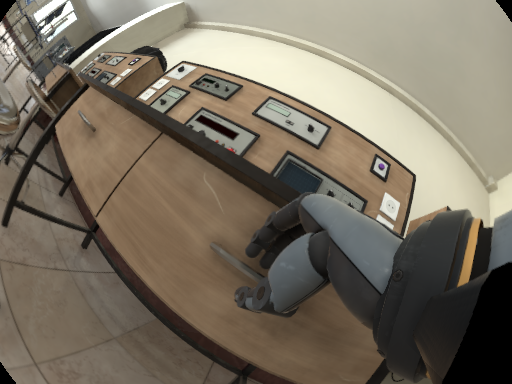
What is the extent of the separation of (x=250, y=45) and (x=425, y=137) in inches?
92.44

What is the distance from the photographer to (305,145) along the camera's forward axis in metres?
0.660

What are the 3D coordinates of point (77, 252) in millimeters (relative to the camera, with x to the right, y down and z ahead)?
(-1045, 354, 680)

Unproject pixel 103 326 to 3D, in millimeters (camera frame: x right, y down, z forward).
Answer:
(-636, 561, 433)

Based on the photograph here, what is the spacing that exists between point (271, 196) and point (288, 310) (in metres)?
0.159

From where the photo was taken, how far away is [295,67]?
1.633 m

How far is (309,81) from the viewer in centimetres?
154.0

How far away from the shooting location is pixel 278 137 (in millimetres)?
672

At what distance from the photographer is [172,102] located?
0.750 meters

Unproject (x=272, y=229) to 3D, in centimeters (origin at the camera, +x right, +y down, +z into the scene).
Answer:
(1.5, 3.5, 16.8)

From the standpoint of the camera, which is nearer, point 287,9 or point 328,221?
point 328,221

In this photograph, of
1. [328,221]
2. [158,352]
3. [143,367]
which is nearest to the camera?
[328,221]

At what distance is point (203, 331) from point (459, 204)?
2358mm

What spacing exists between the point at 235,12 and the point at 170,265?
3163 millimetres

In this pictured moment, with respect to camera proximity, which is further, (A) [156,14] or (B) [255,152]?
(A) [156,14]

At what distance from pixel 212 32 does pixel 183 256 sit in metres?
3.240

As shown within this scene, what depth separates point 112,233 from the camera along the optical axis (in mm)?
216

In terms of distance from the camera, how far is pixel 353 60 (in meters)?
1.625

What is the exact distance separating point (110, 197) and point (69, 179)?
4.706 feet

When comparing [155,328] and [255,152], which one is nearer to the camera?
[255,152]

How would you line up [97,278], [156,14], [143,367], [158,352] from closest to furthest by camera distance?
[143,367]
[158,352]
[97,278]
[156,14]

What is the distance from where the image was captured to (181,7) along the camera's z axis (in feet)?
6.146

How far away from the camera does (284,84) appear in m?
1.509
